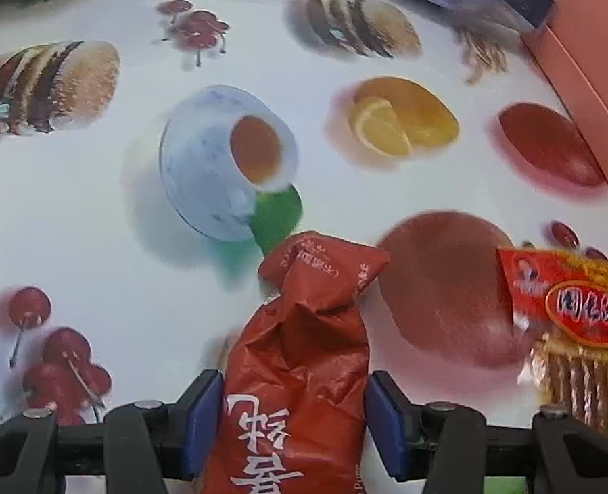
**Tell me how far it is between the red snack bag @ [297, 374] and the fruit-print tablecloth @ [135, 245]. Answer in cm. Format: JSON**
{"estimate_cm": 9.1}

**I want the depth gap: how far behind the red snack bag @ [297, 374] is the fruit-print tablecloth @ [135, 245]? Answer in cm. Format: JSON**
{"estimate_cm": 4.9}

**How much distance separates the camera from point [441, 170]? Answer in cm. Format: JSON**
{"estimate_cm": 25.9}

